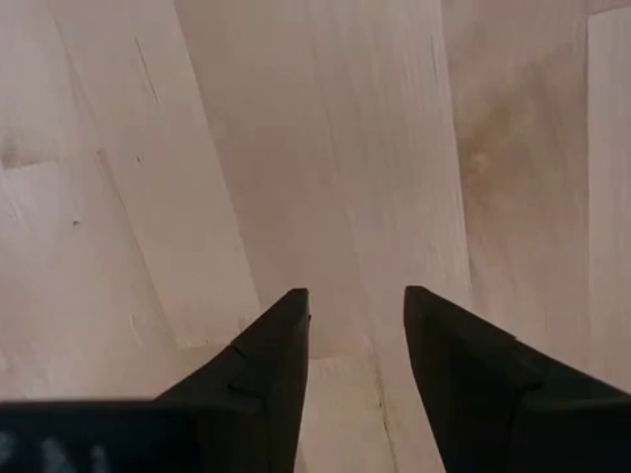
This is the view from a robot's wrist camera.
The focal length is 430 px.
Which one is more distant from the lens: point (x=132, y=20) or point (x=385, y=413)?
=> Point (x=385, y=413)
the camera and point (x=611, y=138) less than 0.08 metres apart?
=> No
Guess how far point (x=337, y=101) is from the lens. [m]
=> About 0.153 metres
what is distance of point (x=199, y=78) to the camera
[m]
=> About 0.153 metres
